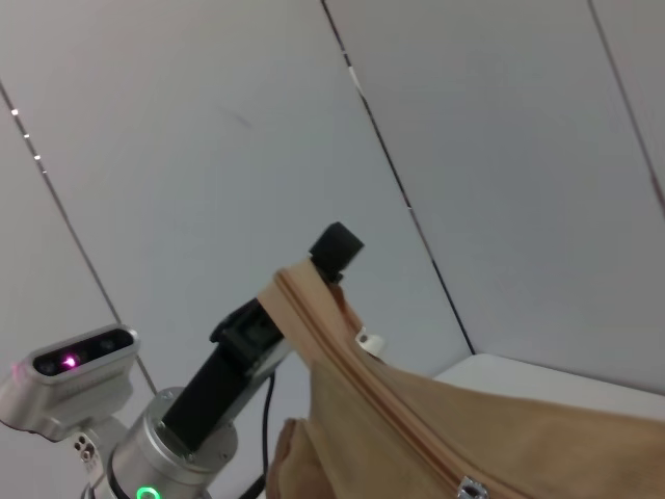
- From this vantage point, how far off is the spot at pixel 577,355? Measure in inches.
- 29.0 inches
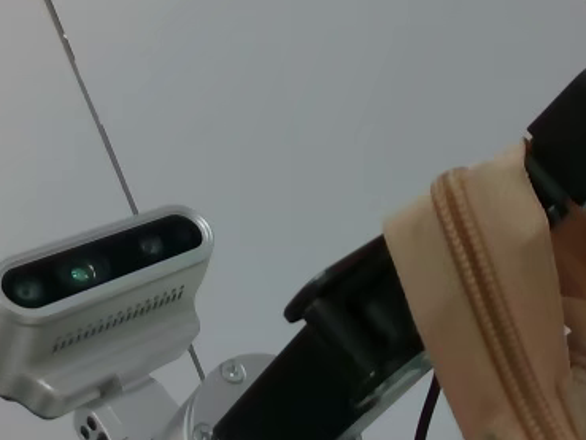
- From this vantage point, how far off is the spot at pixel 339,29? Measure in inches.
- 29.4 inches
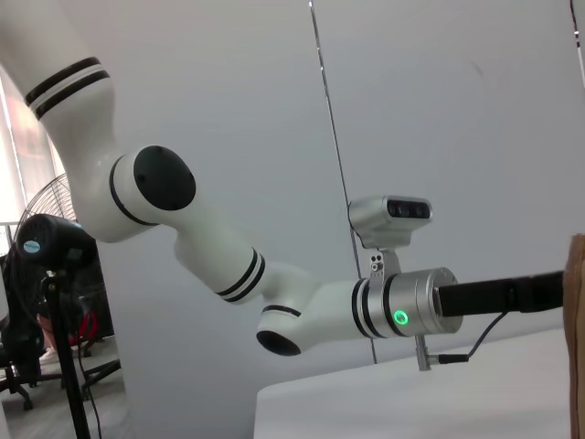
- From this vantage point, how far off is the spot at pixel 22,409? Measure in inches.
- 123.7 inches
